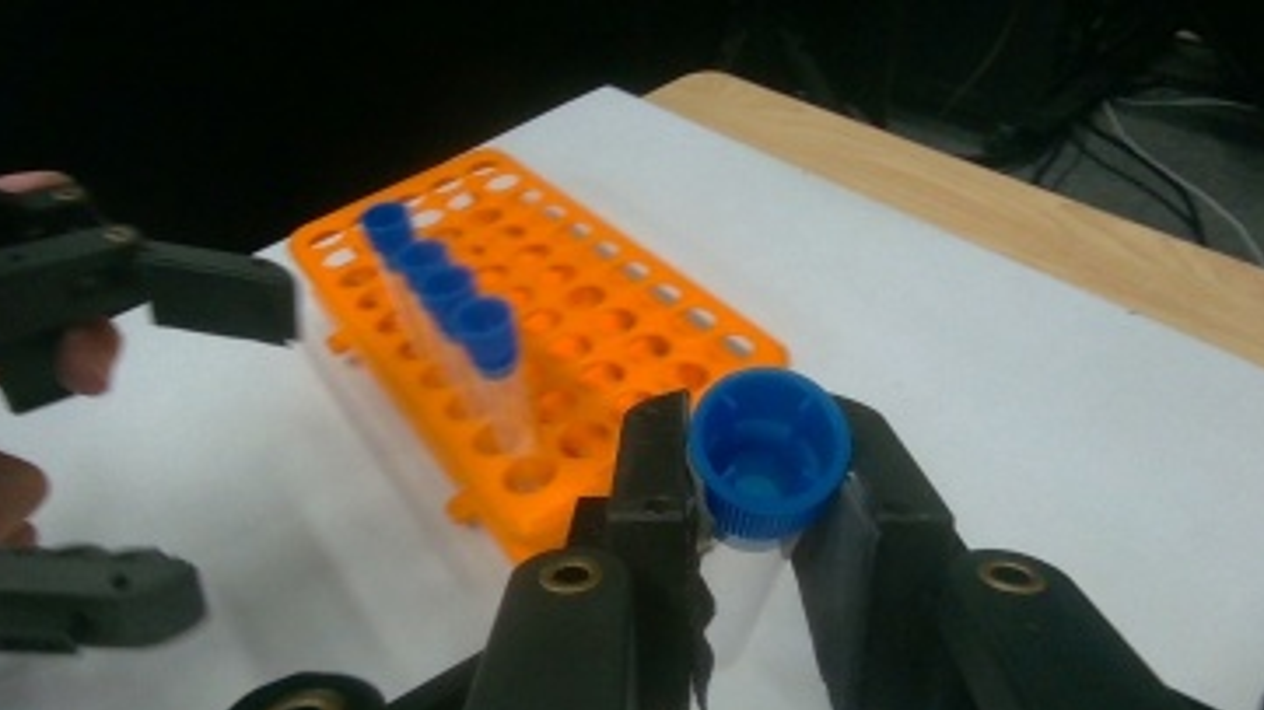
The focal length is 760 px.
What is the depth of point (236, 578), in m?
0.301
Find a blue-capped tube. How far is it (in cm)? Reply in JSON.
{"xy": [484, 323], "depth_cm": 20.8}
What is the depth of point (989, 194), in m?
0.455
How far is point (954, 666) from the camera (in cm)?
7.0
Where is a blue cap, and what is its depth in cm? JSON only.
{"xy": [772, 438], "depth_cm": 9.3}
